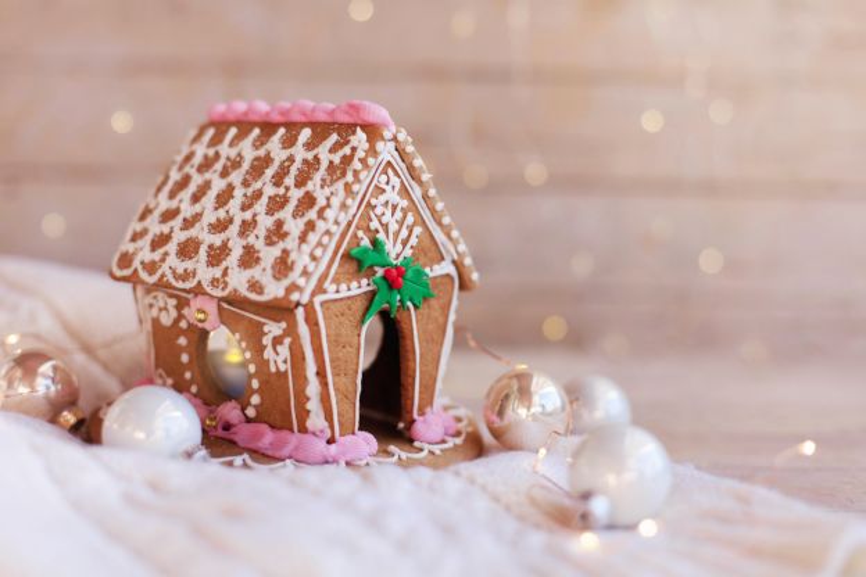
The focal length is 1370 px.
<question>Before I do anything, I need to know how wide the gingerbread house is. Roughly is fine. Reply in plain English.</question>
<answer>142 mm or so.</answer>
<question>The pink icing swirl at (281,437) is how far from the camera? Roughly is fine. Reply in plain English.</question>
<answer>Approximately 568 mm.</answer>
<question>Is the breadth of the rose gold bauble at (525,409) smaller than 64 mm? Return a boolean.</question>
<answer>True</answer>
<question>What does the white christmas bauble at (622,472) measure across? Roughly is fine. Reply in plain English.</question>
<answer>37 mm</answer>
